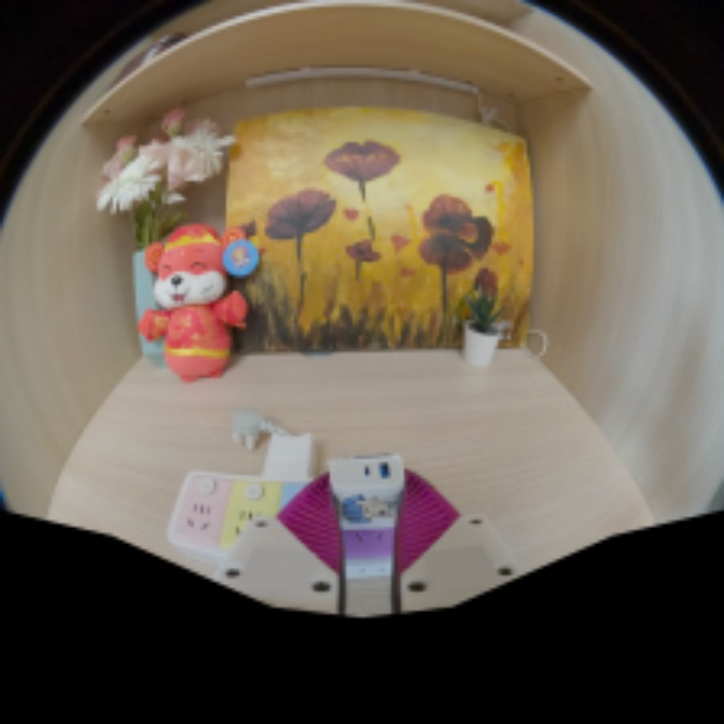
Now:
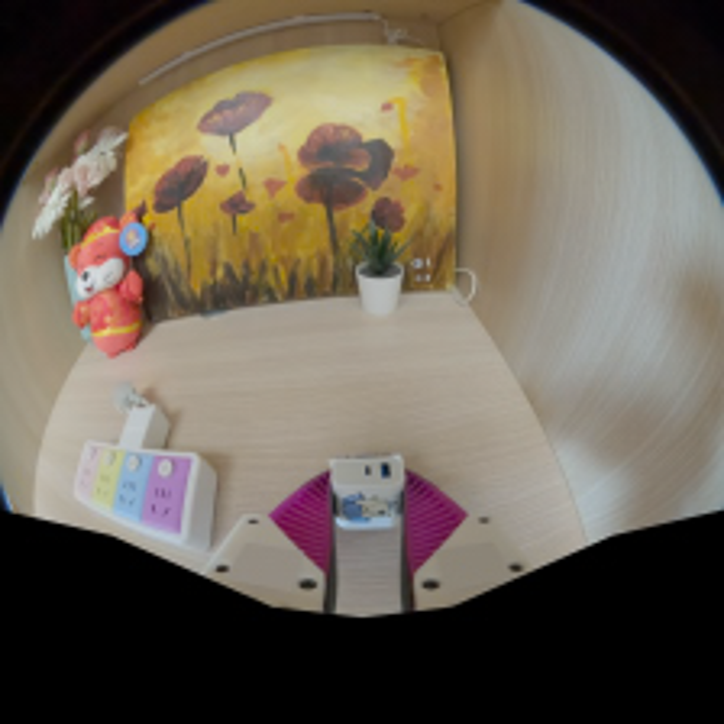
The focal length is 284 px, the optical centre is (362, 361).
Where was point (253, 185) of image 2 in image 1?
[381, 237]
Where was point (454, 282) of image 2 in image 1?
[525, 342]
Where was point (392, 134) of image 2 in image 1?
[493, 213]
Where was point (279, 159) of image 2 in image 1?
[406, 218]
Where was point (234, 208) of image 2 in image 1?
[359, 254]
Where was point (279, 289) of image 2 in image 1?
[392, 337]
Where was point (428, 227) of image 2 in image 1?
[512, 295]
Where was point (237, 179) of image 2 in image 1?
[366, 227]
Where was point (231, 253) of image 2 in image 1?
[350, 297]
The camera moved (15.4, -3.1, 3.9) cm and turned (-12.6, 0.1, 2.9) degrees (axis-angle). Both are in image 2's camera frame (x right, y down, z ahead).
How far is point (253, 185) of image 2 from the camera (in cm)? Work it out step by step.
Match in image 1: (381, 237)
Lens distortion: too large to triangulate
Depth by eye: about 28.9 cm
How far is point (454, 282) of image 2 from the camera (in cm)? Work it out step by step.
Match in image 1: (525, 342)
Lens distortion: too large to triangulate
Depth by eye: about 38.9 cm
